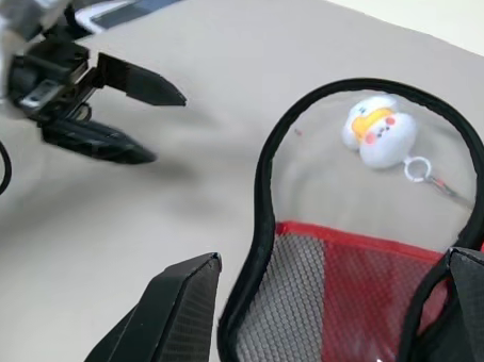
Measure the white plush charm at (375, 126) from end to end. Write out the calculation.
Actual size ~ 6.0 cm
Endpoints: (355, 106), (405, 156)
Size in the image = sqrt((405 - 355)**2 + (156 - 106)**2) = 71 px
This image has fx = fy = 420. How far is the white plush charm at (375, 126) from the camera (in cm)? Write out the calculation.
Distance from the camera = focal length * actual size / size in the image = 420 * 6.0 / 71 = 35.5 cm
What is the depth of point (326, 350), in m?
0.252
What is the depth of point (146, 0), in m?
0.903
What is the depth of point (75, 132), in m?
0.287
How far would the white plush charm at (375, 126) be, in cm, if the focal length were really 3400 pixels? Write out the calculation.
Distance from the camera = focal length * actual size / size in the image = 3400 * 6.0 / 71 = 287.3 cm
